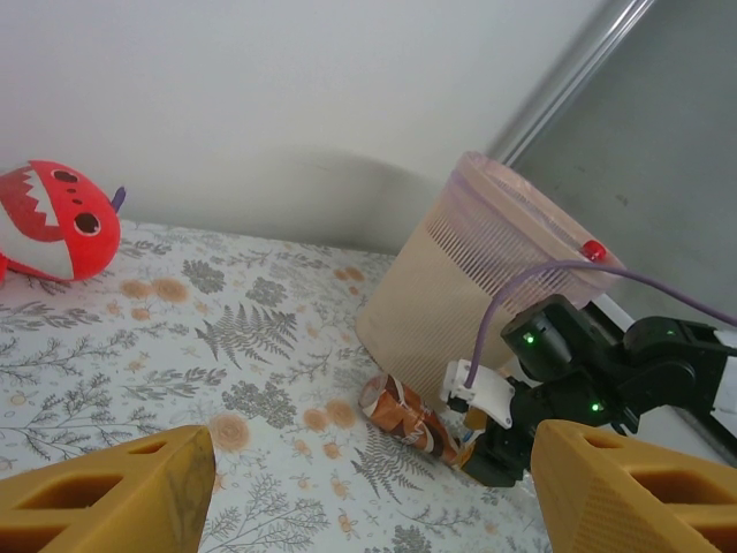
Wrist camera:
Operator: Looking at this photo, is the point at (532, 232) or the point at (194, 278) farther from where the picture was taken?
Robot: point at (194, 278)
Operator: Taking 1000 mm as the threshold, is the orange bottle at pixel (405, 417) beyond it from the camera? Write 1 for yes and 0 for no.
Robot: 0
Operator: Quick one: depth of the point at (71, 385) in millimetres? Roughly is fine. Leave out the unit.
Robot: 391
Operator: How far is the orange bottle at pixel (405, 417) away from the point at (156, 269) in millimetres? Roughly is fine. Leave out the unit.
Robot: 352
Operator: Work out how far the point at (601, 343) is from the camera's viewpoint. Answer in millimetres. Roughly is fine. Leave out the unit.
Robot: 411
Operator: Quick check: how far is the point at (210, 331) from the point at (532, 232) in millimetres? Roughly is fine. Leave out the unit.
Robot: 383
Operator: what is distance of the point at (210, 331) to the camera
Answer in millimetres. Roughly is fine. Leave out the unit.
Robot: 527
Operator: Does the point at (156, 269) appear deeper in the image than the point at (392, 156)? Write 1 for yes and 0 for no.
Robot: 0
